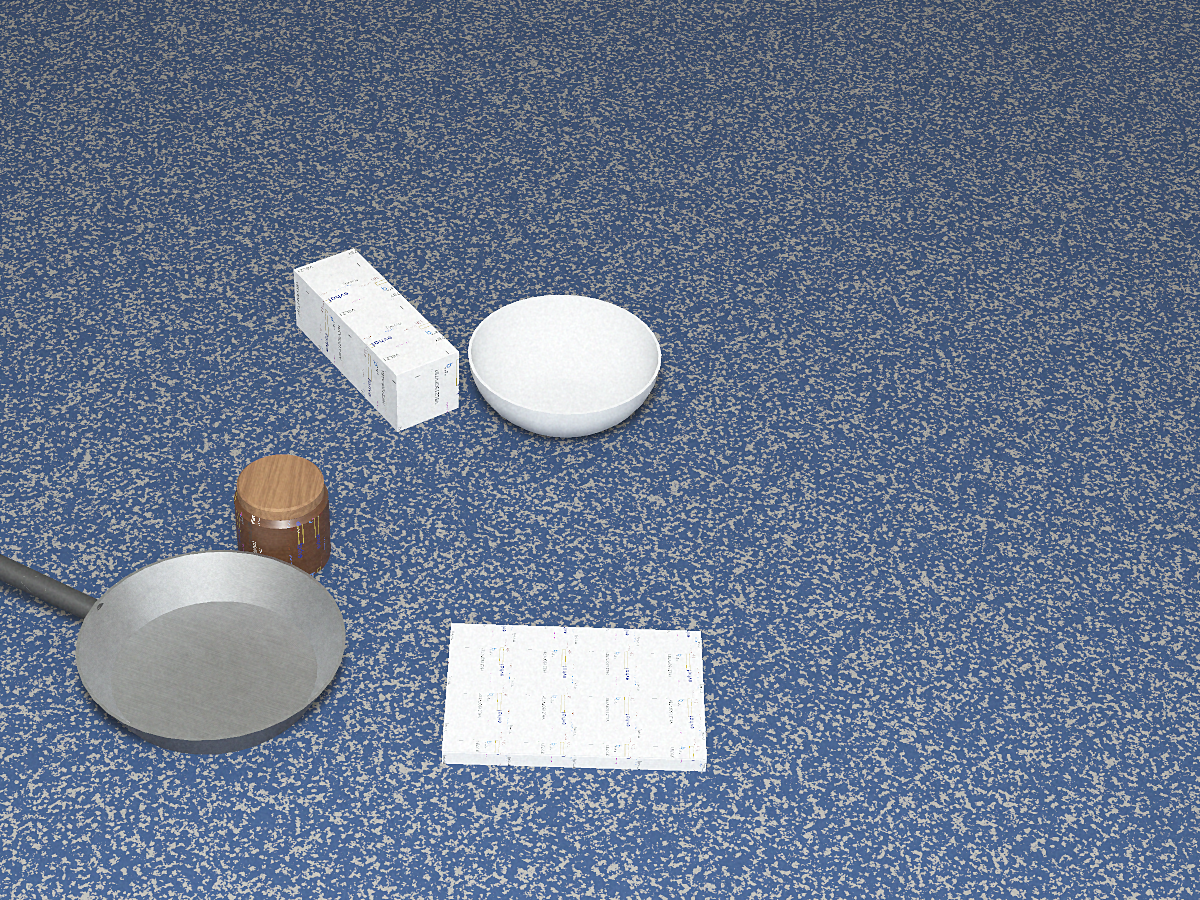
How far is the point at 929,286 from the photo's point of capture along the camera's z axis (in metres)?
2.585

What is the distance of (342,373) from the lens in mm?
2419

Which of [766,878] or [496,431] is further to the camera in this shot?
[496,431]

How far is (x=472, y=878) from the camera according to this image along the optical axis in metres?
1.916

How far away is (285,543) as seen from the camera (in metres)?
2.134

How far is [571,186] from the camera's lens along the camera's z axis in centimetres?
270.7

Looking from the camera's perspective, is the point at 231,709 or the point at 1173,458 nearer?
the point at 231,709

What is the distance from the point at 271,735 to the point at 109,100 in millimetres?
1095

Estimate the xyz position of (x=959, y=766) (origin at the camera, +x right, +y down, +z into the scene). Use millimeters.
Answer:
(321, 282, 2035)

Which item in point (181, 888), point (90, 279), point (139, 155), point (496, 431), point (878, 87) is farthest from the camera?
point (878, 87)

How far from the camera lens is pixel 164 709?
6.694 ft

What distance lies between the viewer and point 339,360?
241.3 cm

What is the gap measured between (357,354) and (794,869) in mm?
752

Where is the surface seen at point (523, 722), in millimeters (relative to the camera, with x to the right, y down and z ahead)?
(-68, 243, 2031)

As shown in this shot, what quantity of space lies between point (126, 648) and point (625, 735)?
46.8 centimetres

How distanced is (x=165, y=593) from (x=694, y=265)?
774mm

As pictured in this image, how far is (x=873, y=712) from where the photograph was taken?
2080 mm

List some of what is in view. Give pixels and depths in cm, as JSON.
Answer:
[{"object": "jar", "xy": [284, 511], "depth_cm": 211.3}, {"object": "pan", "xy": [202, 646], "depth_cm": 210.2}]
